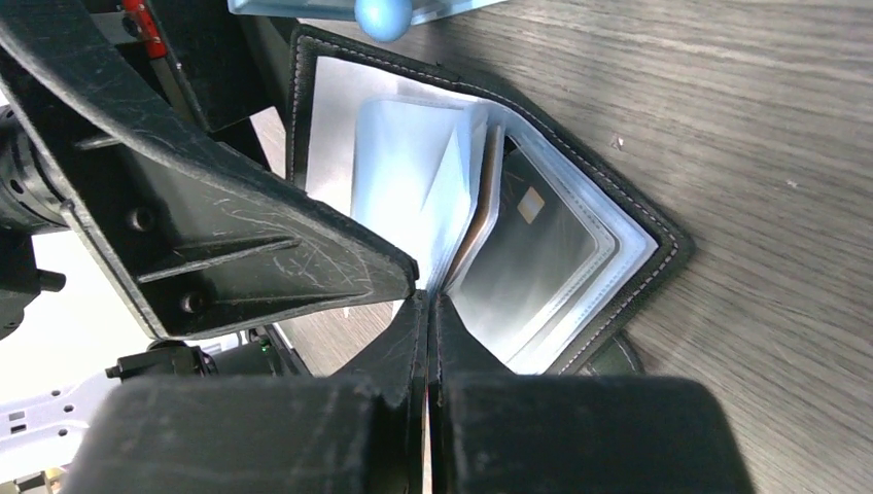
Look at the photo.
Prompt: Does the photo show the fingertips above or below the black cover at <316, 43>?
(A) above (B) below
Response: (B) below

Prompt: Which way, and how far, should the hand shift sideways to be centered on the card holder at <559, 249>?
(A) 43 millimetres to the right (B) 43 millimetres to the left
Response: (A) 43 millimetres to the right

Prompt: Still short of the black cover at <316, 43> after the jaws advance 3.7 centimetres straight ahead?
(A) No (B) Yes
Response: (B) Yes

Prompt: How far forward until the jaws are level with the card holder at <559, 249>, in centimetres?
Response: 1.1 centimetres

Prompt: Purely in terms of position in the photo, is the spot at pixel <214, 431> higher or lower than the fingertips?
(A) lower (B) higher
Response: (A) lower

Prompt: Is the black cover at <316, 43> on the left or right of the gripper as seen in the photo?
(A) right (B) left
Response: (B) left

